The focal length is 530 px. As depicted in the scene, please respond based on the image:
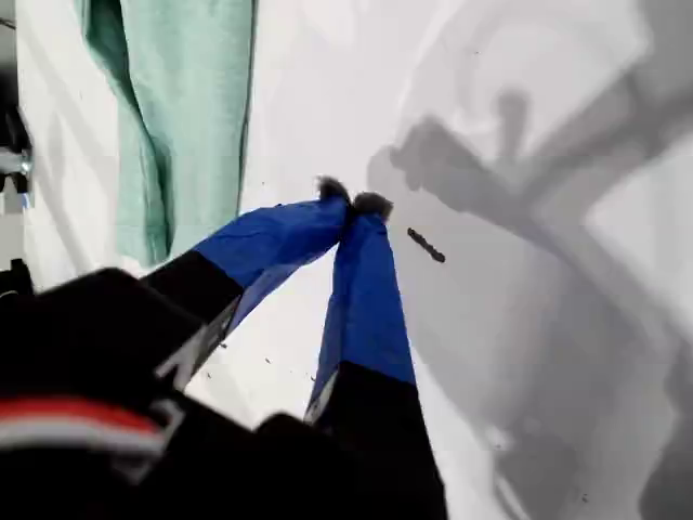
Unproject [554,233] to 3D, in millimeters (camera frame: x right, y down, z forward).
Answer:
(59, -7, 148)

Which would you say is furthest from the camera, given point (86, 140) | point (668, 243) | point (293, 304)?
point (86, 140)

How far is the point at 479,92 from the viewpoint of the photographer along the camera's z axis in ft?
0.514

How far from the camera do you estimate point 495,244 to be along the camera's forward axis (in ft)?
0.531

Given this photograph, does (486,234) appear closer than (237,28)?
Yes

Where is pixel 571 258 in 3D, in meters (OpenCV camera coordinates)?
(0.062, -0.001, 0.146)

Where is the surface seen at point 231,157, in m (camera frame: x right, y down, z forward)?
(-0.054, -0.049, 0.256)

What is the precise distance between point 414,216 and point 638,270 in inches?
2.84

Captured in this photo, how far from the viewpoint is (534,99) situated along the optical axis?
5.70 inches

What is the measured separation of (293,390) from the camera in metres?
0.261

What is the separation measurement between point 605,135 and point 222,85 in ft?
0.551

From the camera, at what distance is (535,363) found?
160 millimetres

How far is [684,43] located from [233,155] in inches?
7.42

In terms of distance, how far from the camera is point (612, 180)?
134 millimetres

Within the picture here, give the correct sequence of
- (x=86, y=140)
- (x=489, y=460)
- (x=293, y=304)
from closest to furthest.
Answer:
(x=489, y=460)
(x=293, y=304)
(x=86, y=140)

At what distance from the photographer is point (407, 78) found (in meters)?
0.175

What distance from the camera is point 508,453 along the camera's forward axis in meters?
0.174

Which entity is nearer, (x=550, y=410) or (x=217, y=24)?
(x=550, y=410)

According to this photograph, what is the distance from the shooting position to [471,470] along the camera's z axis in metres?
0.187

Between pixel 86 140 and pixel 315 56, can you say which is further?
pixel 86 140

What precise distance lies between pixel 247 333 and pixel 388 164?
138mm

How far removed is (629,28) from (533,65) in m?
0.024

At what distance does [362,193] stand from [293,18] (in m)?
0.075
